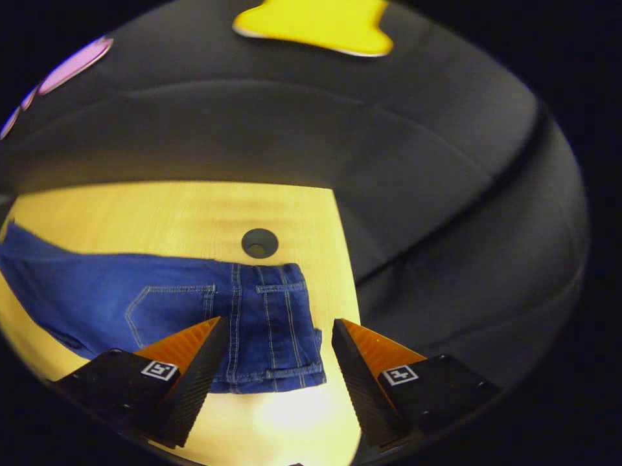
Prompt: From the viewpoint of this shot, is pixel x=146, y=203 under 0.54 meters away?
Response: Yes

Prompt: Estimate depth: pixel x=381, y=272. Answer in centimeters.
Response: 55 centimeters

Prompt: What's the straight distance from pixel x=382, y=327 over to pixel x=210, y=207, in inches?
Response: 22 inches

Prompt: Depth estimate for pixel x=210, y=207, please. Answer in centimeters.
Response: 35 centimeters

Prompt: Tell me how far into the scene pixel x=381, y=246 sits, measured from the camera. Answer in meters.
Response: 0.52 meters

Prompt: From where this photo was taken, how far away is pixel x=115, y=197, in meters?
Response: 0.28 meters

